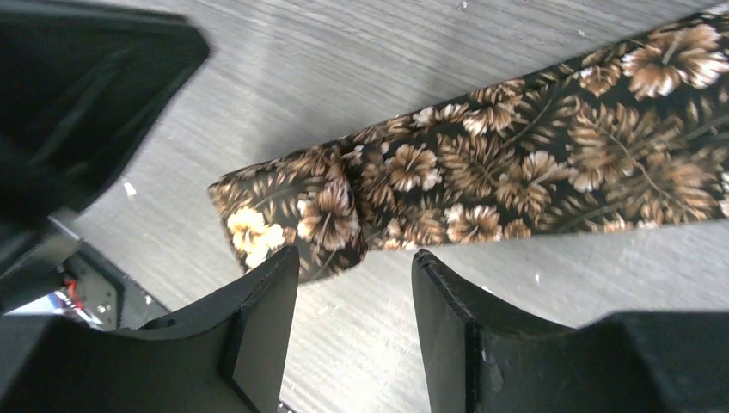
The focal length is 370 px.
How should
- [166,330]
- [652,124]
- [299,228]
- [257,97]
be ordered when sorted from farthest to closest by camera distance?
[257,97] > [299,228] > [652,124] > [166,330]

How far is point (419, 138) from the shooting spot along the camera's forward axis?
0.163 meters

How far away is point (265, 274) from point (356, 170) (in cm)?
8.2

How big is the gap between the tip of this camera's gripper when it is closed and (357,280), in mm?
75

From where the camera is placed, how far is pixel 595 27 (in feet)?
0.426

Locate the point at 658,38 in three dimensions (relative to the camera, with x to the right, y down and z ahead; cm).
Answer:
(9.6, -5.5, 11.8)

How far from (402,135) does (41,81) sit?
0.129 m

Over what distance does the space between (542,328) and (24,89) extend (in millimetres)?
152

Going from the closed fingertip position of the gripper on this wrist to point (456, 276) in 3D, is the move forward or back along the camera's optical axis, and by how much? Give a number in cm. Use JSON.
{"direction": "back", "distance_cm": 4.0}

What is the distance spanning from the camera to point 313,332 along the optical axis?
0.255m

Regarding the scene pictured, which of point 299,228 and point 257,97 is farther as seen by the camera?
point 257,97

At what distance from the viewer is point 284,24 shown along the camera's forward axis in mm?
185

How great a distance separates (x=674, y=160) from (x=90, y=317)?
0.501 metres

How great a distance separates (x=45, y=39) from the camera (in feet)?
0.360

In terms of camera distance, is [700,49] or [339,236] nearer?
[700,49]

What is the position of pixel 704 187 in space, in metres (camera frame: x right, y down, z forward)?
(0.117, -0.008, 0.125)

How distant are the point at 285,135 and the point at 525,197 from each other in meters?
0.129

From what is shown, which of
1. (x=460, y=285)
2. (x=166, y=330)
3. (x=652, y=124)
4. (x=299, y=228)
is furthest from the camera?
(x=299, y=228)

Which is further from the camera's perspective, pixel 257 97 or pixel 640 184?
pixel 257 97

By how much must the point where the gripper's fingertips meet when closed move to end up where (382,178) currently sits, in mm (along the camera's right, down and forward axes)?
(13, -33, 24)

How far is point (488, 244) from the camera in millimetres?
176

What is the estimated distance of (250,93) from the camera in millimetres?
210

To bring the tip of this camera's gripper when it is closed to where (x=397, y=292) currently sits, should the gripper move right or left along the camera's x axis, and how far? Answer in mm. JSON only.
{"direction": "right", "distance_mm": 24}

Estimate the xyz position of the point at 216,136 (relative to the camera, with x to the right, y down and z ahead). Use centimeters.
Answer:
(-9.1, -4.7, 23.4)

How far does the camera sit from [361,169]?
0.579 feet

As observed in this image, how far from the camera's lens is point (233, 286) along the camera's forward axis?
0.329 feet

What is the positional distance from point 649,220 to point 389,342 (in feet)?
0.487
